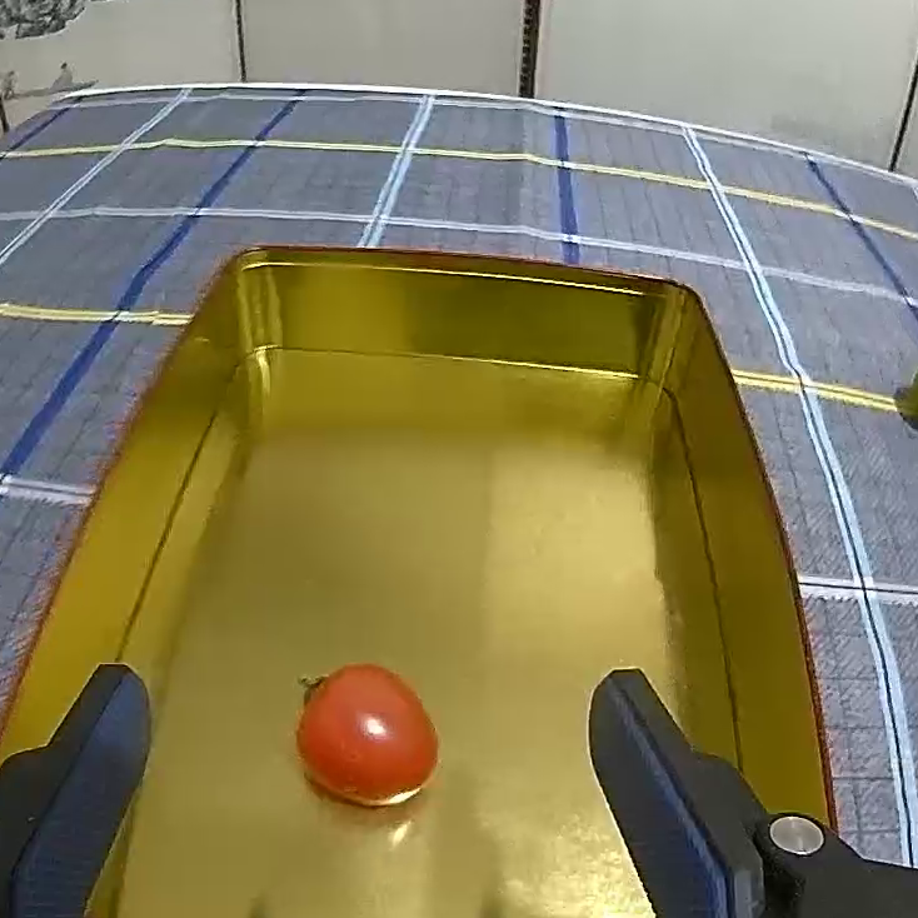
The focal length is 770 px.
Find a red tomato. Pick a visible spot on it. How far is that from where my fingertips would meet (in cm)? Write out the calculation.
Where the fingertips would meet: at (362, 673), depth ≈ 13.1 cm
Red tomato: at (365, 736), depth ≈ 16.6 cm
Ahead = object depth − fingertip depth = 16.6 − 13.1 = 3.5 cm
Right of the fingertips ≈ 0.1 cm
Down from the fingertips ≈ 2.4 cm
Distance = √(ahead² + right² + down²) = √(3.5² + 0.1² + 2.4²) = 4.2 cm
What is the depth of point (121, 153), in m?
0.494
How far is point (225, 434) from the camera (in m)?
0.274
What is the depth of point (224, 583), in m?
0.230
